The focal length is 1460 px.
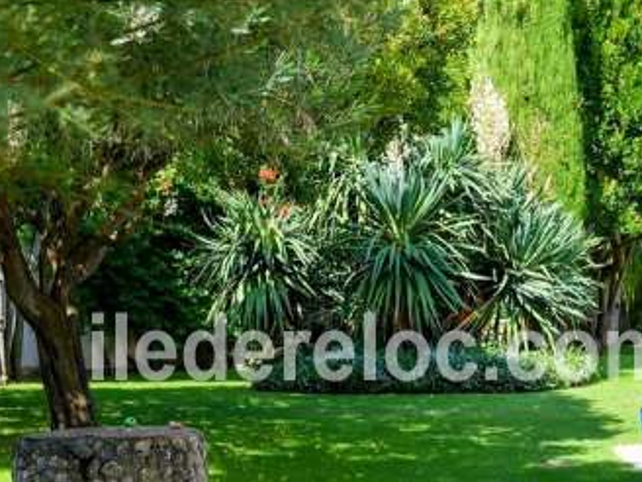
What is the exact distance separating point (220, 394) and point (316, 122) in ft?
40.0

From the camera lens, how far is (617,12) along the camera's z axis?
93.6ft

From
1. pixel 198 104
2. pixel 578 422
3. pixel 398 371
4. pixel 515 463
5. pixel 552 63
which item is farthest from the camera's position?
pixel 552 63

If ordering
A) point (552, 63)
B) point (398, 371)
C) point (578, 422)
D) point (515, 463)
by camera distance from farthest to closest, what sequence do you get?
point (552, 63) > point (398, 371) > point (578, 422) > point (515, 463)

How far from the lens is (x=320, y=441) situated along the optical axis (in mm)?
16502

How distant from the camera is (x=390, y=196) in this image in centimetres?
2284

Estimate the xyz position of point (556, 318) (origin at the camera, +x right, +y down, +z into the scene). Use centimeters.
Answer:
(385, 126, 2364)

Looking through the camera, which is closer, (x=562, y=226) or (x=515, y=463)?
(x=515, y=463)

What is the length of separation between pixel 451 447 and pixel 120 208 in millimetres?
4643

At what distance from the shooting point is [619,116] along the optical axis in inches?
1113

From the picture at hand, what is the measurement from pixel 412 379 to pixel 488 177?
3776 mm

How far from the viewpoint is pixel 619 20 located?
28399 mm

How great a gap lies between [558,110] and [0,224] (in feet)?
53.6

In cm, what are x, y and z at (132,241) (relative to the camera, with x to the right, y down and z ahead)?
(-323, 3, 2516)

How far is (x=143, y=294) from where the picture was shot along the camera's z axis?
83.5 ft

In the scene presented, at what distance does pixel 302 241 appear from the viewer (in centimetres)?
2327

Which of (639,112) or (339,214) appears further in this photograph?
(639,112)

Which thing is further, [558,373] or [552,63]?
[552,63]

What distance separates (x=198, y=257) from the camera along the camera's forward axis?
24.5 metres

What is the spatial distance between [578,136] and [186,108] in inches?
941

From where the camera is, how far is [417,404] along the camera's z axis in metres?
20.5

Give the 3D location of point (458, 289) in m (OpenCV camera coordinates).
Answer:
(2.26, 0.78, 23.78)

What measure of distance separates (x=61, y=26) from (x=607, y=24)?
2638cm
